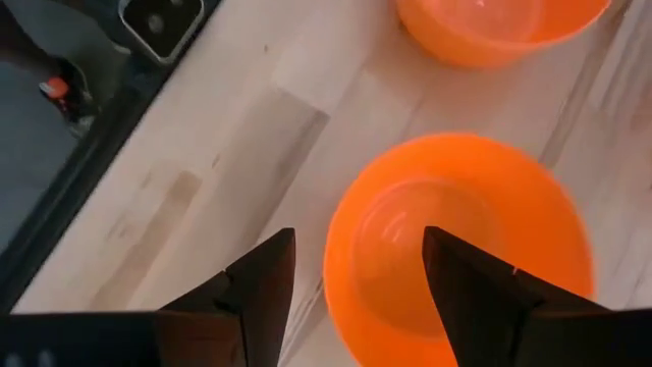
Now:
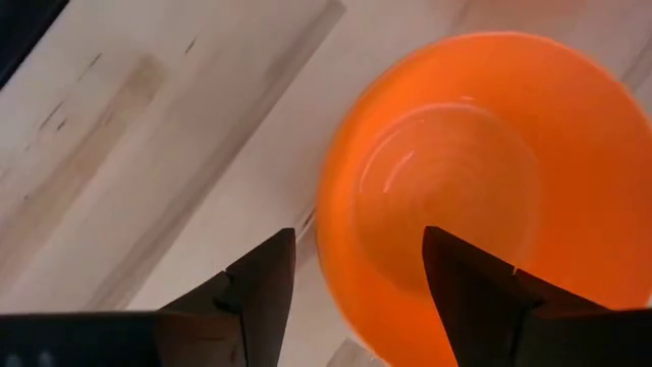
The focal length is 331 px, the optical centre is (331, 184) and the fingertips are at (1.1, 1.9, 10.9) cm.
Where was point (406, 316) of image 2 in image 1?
[408, 354]
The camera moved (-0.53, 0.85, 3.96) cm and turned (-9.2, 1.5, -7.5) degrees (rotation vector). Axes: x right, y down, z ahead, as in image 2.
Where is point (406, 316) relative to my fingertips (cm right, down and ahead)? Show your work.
Match in image 1: (408, 354)
Lens distortion: small
Corrected for the turn = (408, 354) rotated by (9.2, -1.5, 7.5) degrees = (376, 298)
Parallax in x = 376 - 406 = -30 px
Pixels from centre = 376 - 331 = 45 px
Depth = (focal length · move right - pixels from centre · move ahead) / parallax = (331 · (-0.53) - 45 · 3.96) / (-30) = (-175.43 - 178.2) / (-30) = -353.63 / (-30) = 11.8 cm
Right of the camera = (x - centre x) · depth / focal length = (406 - 331) · 11.8 / 331 = 2.7 cm
Down from the camera = (y - centre y) · depth / focal length = (316 - 184) · 11.8 / 331 = 4.7 cm
Offset = (right, down, depth) - fingertips = (2.7, 4.7, 11.8) - (1.1, 1.9, 10.9) = (1.6, 2.8, 0.9) cm
Between the fingers? no
